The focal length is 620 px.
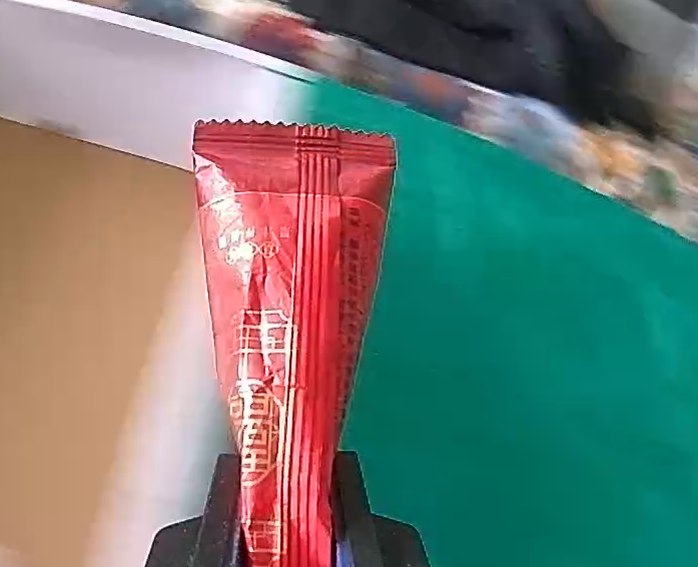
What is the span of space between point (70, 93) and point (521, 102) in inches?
30.27

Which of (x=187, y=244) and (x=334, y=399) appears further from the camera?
(x=187, y=244)

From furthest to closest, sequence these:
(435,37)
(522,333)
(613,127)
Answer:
(613,127) > (435,37) > (522,333)

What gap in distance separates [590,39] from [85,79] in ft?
2.742

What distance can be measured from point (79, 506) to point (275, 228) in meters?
0.218

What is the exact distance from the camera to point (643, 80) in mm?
1242

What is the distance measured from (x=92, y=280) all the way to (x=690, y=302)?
0.596m

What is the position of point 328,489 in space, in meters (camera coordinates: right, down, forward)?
(-0.003, 0.033, 0.094)

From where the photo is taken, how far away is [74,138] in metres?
0.412

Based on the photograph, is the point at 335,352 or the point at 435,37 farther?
the point at 435,37

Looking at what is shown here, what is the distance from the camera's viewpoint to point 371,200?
0.100 metres

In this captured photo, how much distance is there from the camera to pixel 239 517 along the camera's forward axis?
94mm

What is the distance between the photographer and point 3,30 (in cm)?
35.0

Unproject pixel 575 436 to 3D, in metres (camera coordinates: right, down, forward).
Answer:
(0.161, 0.105, 0.406)

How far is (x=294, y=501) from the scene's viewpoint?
0.304ft

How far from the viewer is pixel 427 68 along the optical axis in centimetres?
91.2

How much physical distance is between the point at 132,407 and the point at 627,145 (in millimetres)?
1036

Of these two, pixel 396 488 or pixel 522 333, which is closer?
pixel 396 488

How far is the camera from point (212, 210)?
3.89 inches

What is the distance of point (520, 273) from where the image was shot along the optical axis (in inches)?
20.00

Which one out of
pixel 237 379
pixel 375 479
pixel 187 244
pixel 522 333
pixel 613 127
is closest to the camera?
pixel 237 379

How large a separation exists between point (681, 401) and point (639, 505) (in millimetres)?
143

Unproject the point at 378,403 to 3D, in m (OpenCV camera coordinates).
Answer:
(0.018, 0.070, 0.360)
